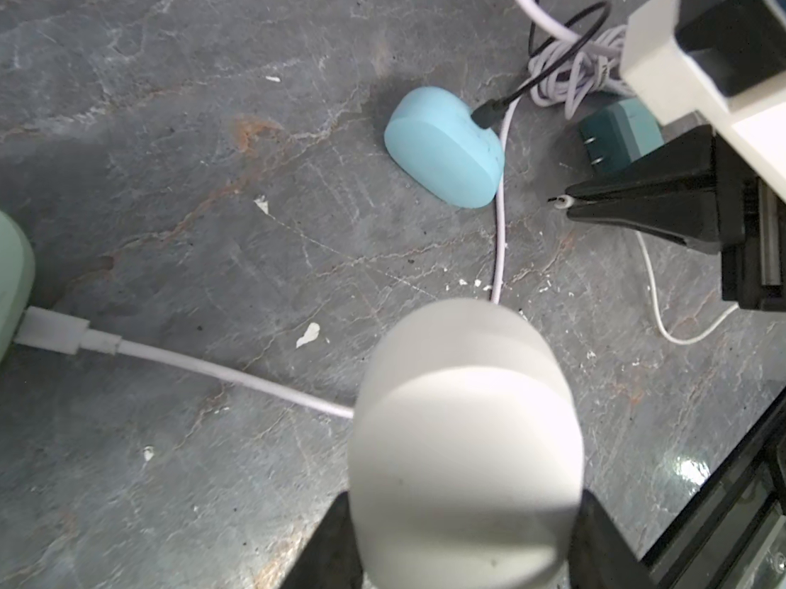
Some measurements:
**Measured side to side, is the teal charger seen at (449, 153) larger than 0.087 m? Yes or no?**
no

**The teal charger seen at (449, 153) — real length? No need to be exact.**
0.06 m.

